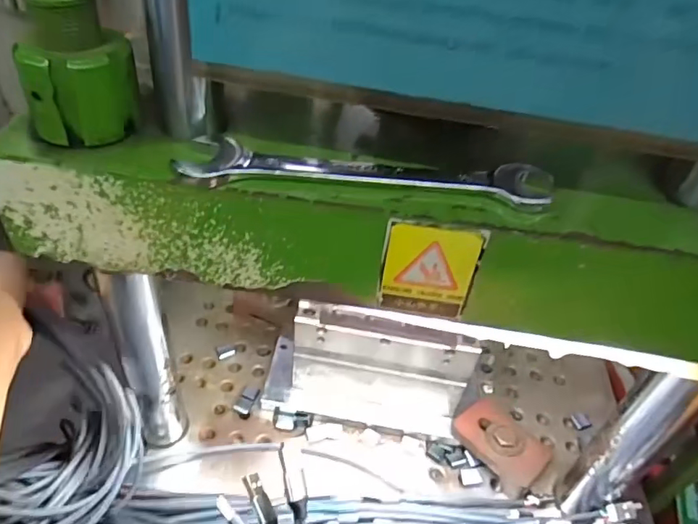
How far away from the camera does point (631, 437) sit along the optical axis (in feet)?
1.21

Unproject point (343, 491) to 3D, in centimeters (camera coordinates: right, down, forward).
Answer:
(-0.6, 19.0, 43.8)

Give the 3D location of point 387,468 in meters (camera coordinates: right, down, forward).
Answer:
(0.032, 0.178, 0.458)

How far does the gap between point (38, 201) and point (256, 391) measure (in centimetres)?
29.3

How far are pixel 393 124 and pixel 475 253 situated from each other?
0.322 feet

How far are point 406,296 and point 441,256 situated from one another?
0.104 feet

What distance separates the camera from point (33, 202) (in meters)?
0.26

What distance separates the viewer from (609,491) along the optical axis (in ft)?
1.35

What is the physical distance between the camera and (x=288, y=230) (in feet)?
0.81

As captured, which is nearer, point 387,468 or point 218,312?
point 387,468

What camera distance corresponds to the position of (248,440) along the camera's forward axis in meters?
0.47

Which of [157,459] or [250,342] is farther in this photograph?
[250,342]

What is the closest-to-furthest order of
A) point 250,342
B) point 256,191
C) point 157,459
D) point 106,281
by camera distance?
point 256,191
point 106,281
point 157,459
point 250,342

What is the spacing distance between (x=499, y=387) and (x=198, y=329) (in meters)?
0.32

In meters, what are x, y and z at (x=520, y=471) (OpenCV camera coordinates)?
(0.140, 0.173, 0.444)

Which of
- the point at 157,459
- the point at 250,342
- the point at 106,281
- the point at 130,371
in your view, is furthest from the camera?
the point at 250,342

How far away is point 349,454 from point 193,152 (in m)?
0.31

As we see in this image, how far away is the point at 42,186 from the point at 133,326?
0.452ft

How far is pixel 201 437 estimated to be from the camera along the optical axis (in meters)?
0.46

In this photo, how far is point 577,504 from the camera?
1.419ft

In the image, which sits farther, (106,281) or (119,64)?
(106,281)

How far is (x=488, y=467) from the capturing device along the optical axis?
45.6 centimetres

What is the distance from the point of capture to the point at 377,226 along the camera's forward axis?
23.9 centimetres
